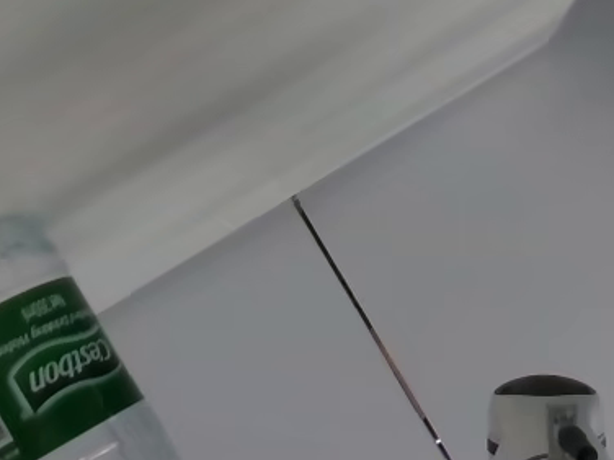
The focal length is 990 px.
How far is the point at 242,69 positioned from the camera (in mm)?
350

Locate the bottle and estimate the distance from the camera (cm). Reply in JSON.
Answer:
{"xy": [64, 429], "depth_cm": 34.2}

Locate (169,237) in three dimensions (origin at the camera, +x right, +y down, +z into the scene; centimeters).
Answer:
(-8.7, 0.5, 63.2)

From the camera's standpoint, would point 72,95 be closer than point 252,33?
Yes

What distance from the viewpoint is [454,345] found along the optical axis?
78.3 centimetres

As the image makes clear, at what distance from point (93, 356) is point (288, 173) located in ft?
1.030

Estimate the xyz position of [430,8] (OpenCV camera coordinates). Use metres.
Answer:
(0.052, -0.093, 0.421)

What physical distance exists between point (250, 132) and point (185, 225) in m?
0.176

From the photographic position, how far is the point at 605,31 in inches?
29.62

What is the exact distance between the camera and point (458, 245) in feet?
2.552

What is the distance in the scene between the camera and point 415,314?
789 mm

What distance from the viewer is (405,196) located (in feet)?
2.572

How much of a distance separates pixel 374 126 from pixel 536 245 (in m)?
0.187

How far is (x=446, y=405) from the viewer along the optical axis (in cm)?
78.5

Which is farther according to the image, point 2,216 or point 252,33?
point 2,216

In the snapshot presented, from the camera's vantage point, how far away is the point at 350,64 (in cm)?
43.8

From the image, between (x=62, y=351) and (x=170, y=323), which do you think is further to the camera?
(x=170, y=323)

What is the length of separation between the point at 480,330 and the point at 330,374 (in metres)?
0.127
